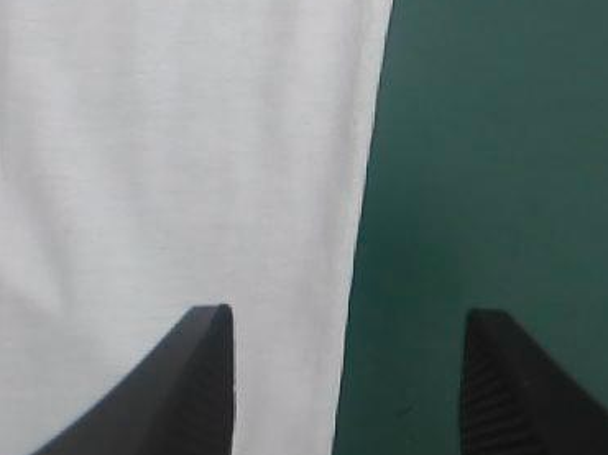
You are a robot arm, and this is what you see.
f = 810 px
required vertical TCP shift to the T-shirt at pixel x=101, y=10, wrist frame = 15 mm up
fingers to the T-shirt forward along the approach axis = 203 mm
left or right from the fingertips to the T-shirt = Left
